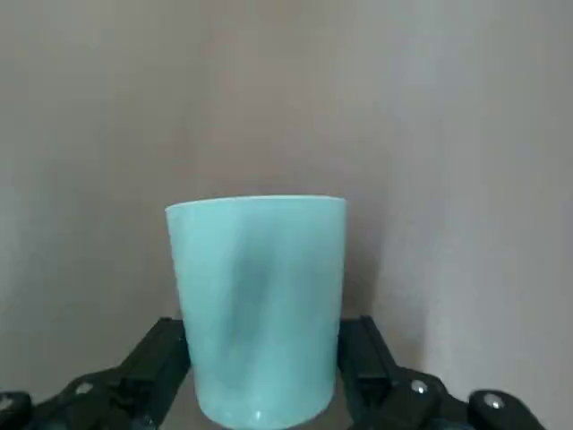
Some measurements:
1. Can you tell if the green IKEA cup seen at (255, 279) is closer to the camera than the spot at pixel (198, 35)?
Yes.
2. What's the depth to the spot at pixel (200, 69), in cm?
Maybe 20.9 cm.
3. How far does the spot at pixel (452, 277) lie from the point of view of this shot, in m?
Around 0.168 m.
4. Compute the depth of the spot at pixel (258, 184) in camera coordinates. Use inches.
It's 7.5 in away.
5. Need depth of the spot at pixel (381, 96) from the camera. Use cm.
Around 18.9 cm.
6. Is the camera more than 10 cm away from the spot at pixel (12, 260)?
Yes.
